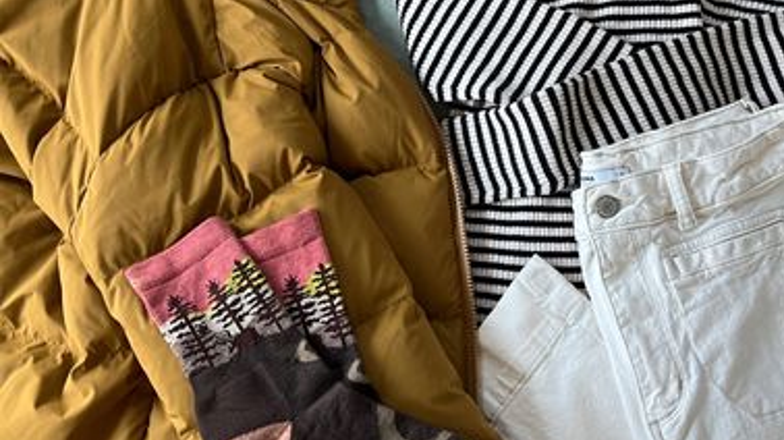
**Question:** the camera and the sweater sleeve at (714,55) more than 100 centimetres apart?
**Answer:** yep

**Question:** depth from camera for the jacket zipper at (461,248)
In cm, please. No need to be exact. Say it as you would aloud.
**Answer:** one hundred forty-seven centimetres

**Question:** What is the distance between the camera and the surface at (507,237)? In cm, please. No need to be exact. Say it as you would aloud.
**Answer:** one hundred forty-nine centimetres

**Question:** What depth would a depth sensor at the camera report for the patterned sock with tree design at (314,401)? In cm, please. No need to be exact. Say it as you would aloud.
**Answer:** one hundred thirty-four centimetres

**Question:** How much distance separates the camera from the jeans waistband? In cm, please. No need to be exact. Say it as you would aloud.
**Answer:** one hundred forty-six centimetres

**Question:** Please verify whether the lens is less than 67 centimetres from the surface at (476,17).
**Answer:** nope

